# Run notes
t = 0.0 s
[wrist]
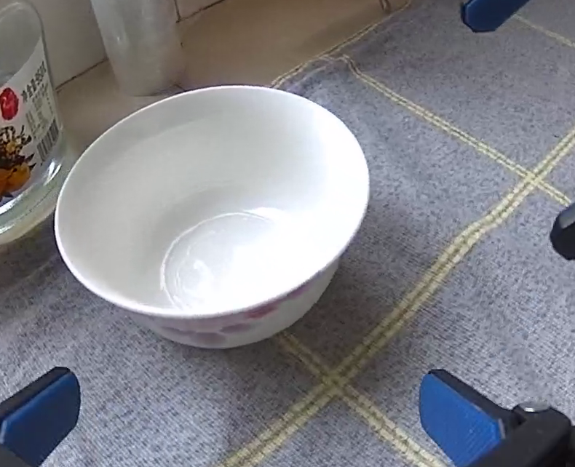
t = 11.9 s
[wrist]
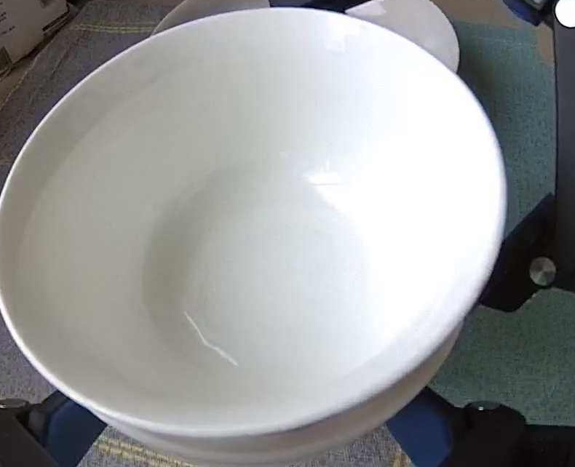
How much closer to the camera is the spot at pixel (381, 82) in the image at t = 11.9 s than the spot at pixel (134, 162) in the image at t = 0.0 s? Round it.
10 centimeters

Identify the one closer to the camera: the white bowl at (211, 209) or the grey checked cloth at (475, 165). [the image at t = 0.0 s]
the white bowl

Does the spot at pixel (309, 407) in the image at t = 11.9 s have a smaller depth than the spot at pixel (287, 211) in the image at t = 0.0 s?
yes

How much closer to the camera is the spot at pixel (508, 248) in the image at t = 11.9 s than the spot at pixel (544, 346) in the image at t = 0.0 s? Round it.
9 centimeters

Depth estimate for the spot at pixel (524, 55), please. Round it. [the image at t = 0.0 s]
about 36 centimeters

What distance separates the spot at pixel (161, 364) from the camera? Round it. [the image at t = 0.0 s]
about 23 centimeters

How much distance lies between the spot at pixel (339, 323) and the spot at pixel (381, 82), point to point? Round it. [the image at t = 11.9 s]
about 6 centimeters

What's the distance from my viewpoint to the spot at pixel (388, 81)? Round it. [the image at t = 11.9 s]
about 13 centimeters

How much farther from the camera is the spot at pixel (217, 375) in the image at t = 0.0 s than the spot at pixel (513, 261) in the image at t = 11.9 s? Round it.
9 centimeters

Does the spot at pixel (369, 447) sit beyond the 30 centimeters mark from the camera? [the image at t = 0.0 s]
no

